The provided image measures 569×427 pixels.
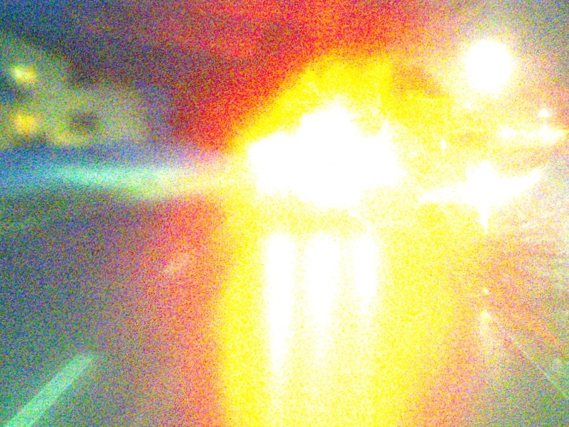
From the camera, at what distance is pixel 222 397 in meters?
12.1

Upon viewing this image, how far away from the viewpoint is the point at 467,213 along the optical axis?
31413 mm

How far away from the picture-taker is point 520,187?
2923 centimetres

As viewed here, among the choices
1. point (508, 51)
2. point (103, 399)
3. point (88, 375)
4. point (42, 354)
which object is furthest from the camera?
point (508, 51)

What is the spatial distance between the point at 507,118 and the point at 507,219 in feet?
8.30

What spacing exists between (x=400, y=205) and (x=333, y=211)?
1.05 meters

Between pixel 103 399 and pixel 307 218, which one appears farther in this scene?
pixel 307 218

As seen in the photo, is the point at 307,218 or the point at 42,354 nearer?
the point at 42,354

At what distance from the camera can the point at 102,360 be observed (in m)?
13.8

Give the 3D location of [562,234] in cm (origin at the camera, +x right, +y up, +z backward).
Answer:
(385, -29, -2863)

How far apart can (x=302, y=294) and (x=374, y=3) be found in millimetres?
4665

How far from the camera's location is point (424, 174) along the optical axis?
31213 mm

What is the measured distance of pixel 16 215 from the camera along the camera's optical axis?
3265 centimetres

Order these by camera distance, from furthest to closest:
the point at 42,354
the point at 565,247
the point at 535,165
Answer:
1. the point at 535,165
2. the point at 565,247
3. the point at 42,354

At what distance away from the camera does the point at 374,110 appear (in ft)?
102

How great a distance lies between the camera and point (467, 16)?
31.1 m

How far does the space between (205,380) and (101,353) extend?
1.22 meters

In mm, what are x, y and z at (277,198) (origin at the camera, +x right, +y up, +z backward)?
(-110, 238, -32556)

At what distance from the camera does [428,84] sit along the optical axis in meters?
31.2

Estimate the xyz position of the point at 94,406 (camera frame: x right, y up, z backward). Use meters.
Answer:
(-1.06, -1.06, -11.55)

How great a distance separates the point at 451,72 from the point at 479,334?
401 cm

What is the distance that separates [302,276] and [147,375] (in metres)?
19.3
